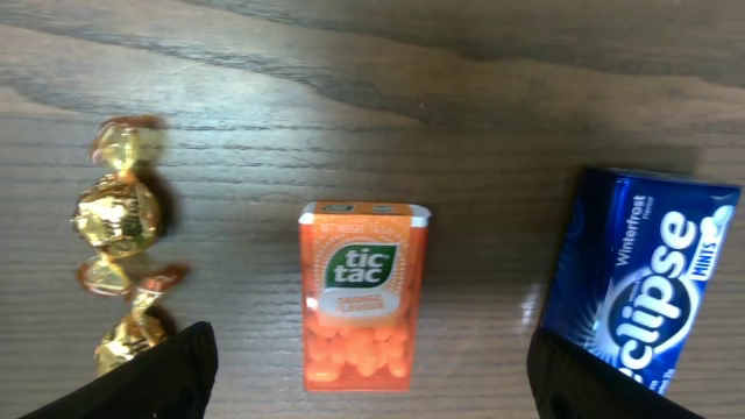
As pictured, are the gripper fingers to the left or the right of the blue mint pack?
left
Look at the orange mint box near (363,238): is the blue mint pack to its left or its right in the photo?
right
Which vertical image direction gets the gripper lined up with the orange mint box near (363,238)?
up
